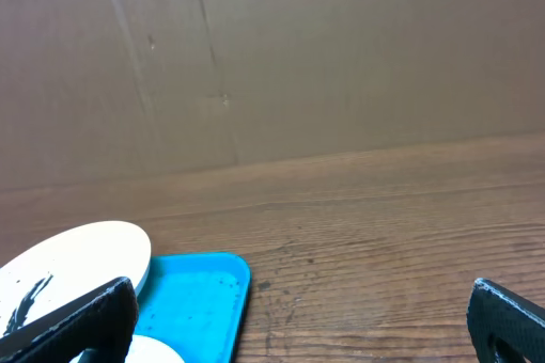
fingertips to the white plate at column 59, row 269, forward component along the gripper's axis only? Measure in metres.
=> About 0.241 m.
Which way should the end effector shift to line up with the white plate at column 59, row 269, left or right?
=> I'm going with left.
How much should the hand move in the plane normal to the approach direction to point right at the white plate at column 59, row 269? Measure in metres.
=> Go 0.282 m to the left and 0.200 m down.
